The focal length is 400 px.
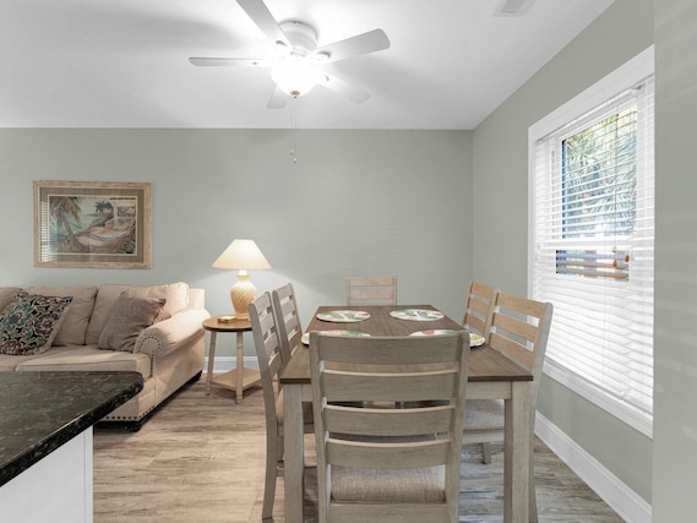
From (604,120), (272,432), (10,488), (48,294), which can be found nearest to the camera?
(10,488)

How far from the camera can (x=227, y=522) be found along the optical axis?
187cm

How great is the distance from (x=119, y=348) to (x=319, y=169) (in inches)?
89.8

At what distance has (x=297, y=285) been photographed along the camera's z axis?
398cm

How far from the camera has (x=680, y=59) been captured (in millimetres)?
525

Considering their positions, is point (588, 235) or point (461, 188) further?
point (461, 188)

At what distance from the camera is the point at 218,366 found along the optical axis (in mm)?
4034

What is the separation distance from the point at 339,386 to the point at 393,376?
16 centimetres

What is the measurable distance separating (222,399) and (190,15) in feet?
8.87

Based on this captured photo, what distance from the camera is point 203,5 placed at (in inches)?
78.5

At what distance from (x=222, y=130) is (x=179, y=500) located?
3137 mm

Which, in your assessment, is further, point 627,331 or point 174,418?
point 174,418

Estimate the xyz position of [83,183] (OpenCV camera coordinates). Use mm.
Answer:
(-2527, -749, 3934)

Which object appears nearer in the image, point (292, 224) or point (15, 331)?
point (15, 331)

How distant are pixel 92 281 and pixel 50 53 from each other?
2.19m

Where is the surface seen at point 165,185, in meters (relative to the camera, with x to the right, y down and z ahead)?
(-1.76, -0.74, 3.96)

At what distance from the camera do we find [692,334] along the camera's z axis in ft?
1.65

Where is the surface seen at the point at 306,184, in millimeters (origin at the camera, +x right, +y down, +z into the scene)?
(-404, -755, 3963)

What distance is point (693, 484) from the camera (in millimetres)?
495

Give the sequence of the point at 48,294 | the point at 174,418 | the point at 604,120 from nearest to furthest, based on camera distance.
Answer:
the point at 604,120
the point at 174,418
the point at 48,294

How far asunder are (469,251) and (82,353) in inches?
133

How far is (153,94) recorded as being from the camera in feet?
10.3

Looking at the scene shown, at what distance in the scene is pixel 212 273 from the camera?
3994 mm
